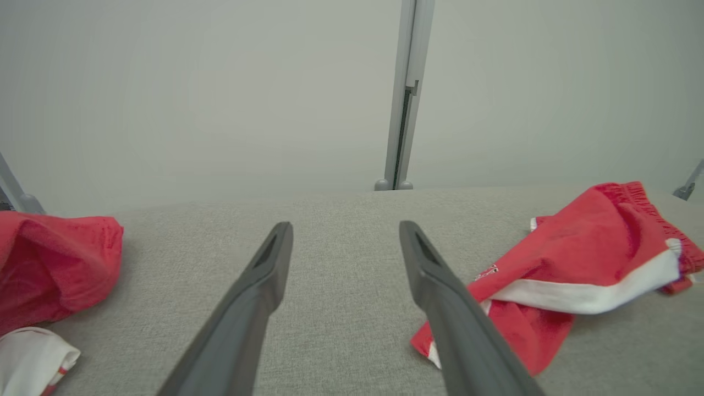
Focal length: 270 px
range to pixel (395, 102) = 0.67 m
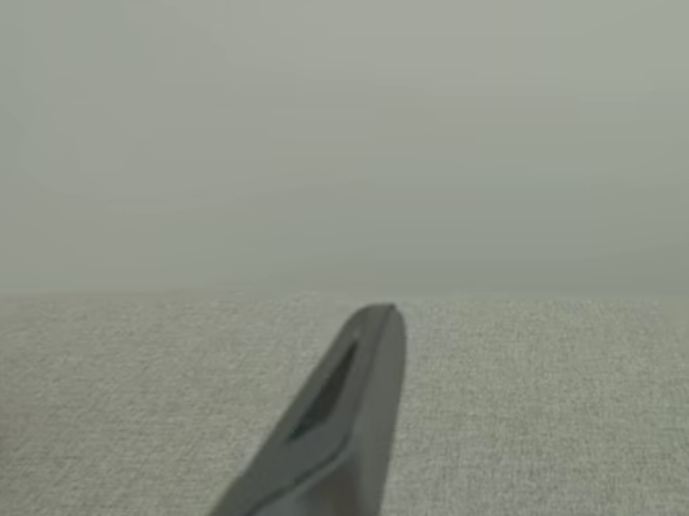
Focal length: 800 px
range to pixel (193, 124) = 0.72 m
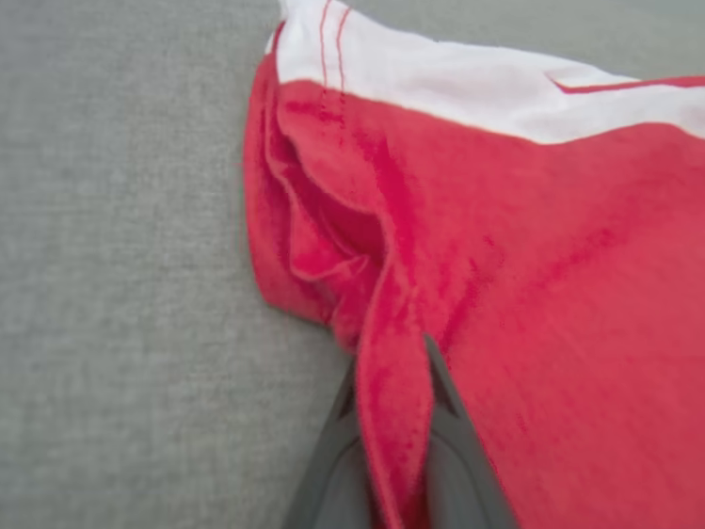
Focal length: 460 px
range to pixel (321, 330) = 0.10 m
